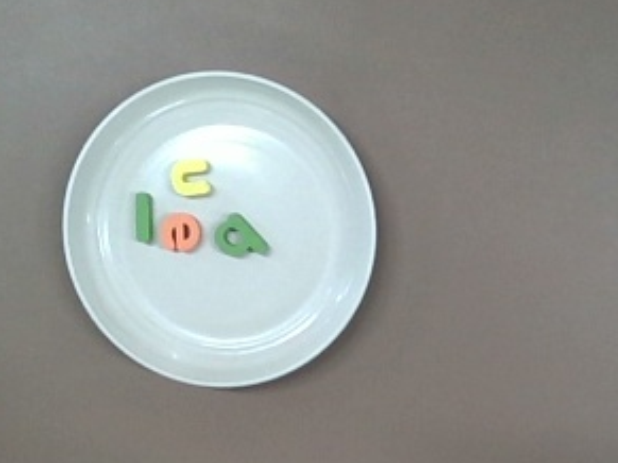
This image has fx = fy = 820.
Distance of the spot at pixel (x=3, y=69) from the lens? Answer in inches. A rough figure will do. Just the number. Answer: 22
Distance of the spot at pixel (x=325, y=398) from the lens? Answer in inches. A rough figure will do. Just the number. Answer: 22
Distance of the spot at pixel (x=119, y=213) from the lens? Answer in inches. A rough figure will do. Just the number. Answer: 22
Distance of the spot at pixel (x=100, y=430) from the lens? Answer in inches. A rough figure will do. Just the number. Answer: 22
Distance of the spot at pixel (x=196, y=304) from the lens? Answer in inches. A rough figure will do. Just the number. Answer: 22
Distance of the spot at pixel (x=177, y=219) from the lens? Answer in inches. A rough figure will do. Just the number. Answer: 21
